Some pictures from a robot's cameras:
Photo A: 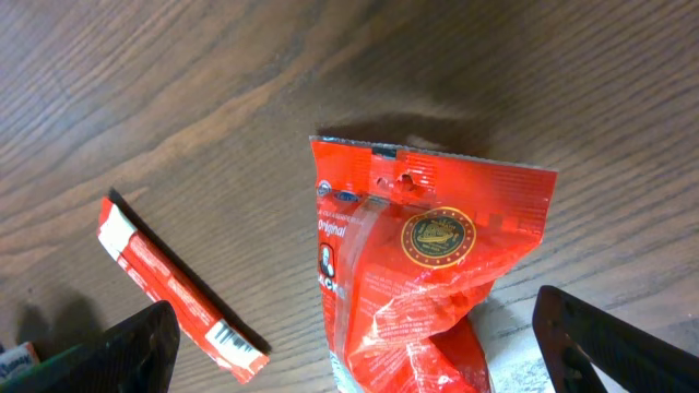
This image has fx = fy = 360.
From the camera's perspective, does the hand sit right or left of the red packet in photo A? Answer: right
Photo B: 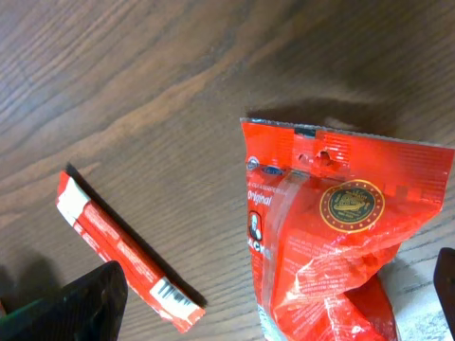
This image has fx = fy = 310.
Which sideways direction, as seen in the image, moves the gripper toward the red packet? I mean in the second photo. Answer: left
